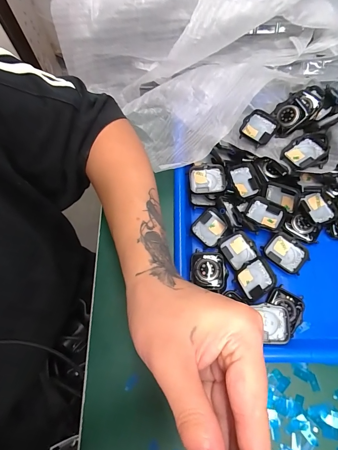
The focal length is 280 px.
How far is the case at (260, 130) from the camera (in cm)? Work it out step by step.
Endpoints: (244, 119), (272, 136)
Real span ≈ 4.1 cm
Span in the image = sqrt((272 - 244)^2 + (136 - 119)^2) = 33 px
Depth = focal length * real span / span in the image = 280 * 4.1 / 33 = 34.8 cm
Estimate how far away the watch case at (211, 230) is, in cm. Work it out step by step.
Endpoints: (222, 217), (199, 240)
Real span ≈ 3.9 cm
Span in the image = sqrt((222 - 199)^2 + (240 - 217)^2) = 33 px
Depth = focal length * real span / span in the image = 280 * 3.9 / 33 = 33.1 cm
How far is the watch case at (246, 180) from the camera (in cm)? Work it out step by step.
Endpoints: (240, 164), (251, 196)
Real span ≈ 4.2 cm
Span in the image = sqrt((251 - 240)^2 + (196 - 164)^2) = 34 px
Depth = focal length * real span / span in the image = 280 * 4.2 / 34 = 34.6 cm
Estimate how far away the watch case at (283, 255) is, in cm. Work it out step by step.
Endpoints: (269, 240), (302, 265)
Real span ≈ 4.8 cm
Span in the image = sqrt((302 - 269)^2 + (265 - 240)^2) = 41 px
Depth = focal length * real span / span in the image = 280 * 4.8 / 41 = 32.8 cm
